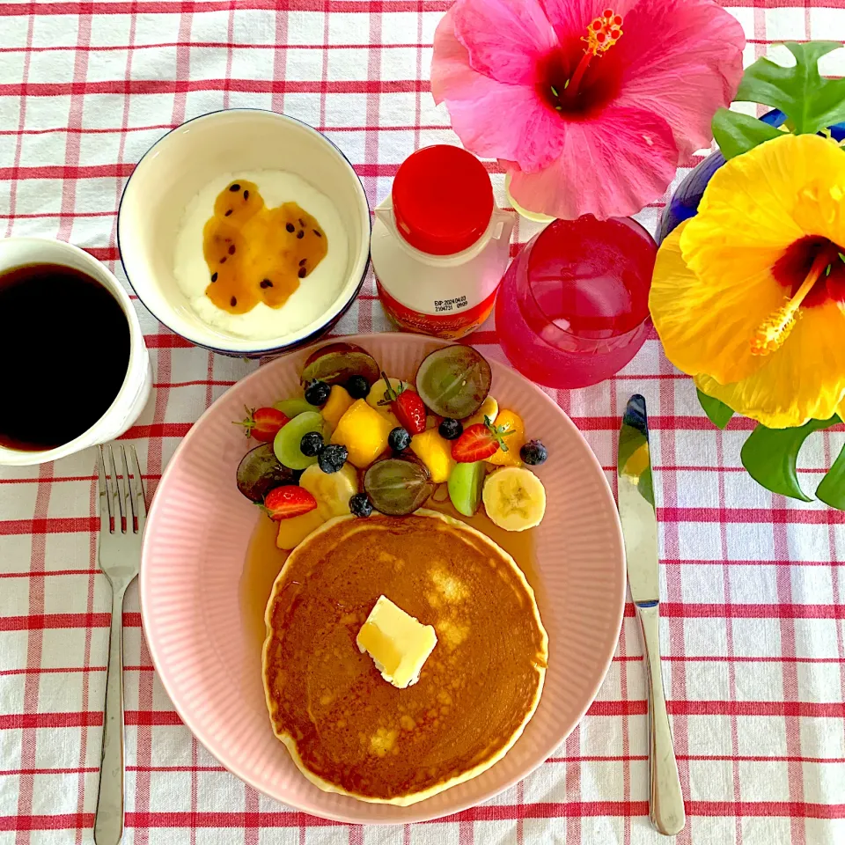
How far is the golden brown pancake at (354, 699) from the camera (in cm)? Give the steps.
Opposite edges: (404, 515), (404, 805)
True size parallel to the image plane: about 14.3 cm
Size in the image = 805 - 515 = 290 px
Focal length: about 940 px
Distance = focal length * true size / size in the image = 940 * 14.3 / 290 = 46.4 cm
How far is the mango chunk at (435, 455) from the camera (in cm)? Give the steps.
Opposite edges: (414, 435), (446, 482)
True size parallel to the image plane: about 2.8 cm
Size in the image = sqrt((446 - 414)^2 + (482 - 435)^2) = 57 px
Distance = focal length * true size / size in the image = 940 * 2.8 / 57 = 46.2 cm
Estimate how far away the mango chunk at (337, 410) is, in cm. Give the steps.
Opposite edges: (349, 394), (325, 427)
True size parallel to the image plane: about 2.0 cm
Size in the image = sqrt((349 - 325)^2 + (427 - 394)^2) = 41 px
Distance = focal length * true size / size in the image = 940 * 2.0 / 41 = 45.9 cm
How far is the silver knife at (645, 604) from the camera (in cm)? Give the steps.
Opposite edges: (628, 406), (667, 835)
True size parallel to the image plane: about 21.8 cm
Size in the image = sqrt((667 - 628)^2 + (835 - 406)^2) = 431 px
Distance = focal length * true size / size in the image = 940 * 21.8 / 431 = 47.5 cm
